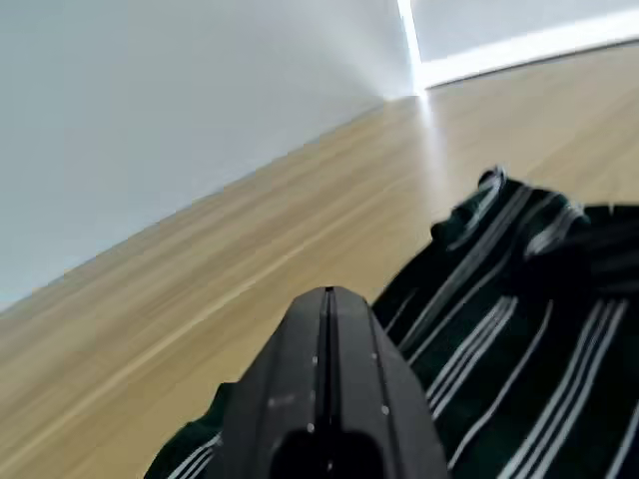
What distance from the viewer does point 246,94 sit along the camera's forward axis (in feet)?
1.96

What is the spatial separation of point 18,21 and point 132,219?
32.4 cm

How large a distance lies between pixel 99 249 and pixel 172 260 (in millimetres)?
262

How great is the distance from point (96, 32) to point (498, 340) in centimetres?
67.6

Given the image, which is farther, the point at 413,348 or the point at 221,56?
the point at 221,56

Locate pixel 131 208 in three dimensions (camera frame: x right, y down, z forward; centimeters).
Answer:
(-35.9, -9.8, 56.3)

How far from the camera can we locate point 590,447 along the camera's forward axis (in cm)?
10.2

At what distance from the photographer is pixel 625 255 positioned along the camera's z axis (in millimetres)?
129

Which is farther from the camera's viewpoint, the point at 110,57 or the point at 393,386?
the point at 110,57

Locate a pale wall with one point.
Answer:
[150, 100]

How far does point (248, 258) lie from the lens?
0.33 metres

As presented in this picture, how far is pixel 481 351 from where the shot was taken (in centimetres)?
13.6

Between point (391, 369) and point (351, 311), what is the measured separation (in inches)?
0.72

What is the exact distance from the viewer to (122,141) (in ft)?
1.70

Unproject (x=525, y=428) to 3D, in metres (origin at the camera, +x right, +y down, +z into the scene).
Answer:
(0.074, 0.062, 0.111)

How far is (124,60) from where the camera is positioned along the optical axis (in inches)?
19.48

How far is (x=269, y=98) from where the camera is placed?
619mm

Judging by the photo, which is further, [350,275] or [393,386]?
[350,275]
